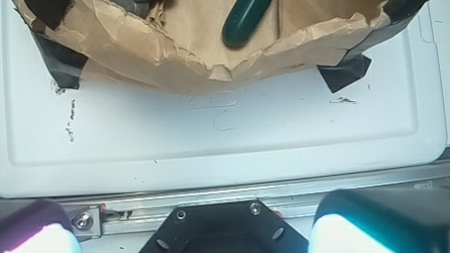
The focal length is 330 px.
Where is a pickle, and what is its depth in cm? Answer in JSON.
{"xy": [249, 7], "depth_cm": 27.0}
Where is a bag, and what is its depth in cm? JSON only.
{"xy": [176, 66], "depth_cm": 15.9}
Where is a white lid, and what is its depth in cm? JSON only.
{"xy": [207, 137], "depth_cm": 28.1}
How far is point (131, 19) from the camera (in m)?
0.16
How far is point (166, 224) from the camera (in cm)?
26.8
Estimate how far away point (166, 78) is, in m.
0.17
